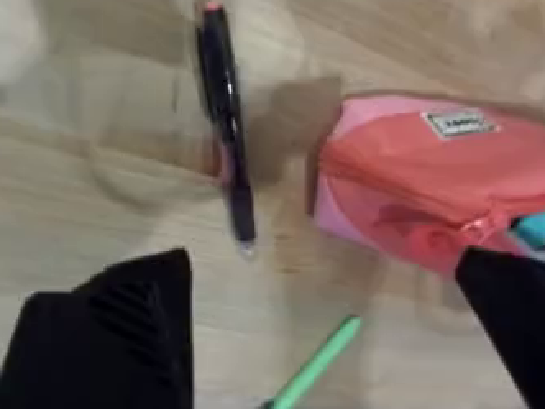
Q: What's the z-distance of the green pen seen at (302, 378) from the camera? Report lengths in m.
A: 0.414 metres
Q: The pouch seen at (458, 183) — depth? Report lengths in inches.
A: 11.4 inches
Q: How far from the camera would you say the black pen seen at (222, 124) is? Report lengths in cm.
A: 30.3 centimetres
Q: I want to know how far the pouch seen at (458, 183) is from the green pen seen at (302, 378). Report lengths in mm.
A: 191 millimetres
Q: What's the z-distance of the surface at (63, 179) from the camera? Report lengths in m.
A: 0.281 metres
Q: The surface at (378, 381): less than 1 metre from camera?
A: yes
